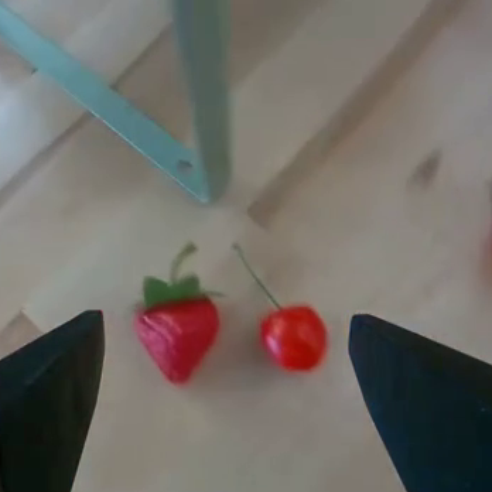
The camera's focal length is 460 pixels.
Estimate the straight-line distance from the gripper tips to the red fruit @ [293, 331].
=> The gap is 0.063 metres.
Advance the TCP 0.02 metres along its approach direction: would it remain short of the strawberry @ [177, 318]? Reply YES or NO.
=> YES
Relative to the gripper, how far over to the left or right is the strawberry @ [177, 318]?
=> My estimate is 0.013 metres left.
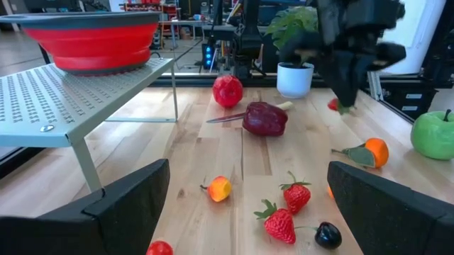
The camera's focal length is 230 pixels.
Estimate the straight-line distance from the gripper tips to the small red strawberry @ [296, 193].
=> The gap is 0.190 metres.
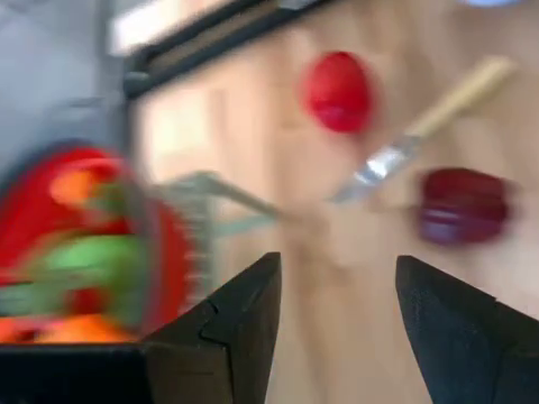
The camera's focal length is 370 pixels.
Estimate the straight-line distance from the gripper tips to the small red fruit @ [337, 89].
=> The gap is 0.269 metres.
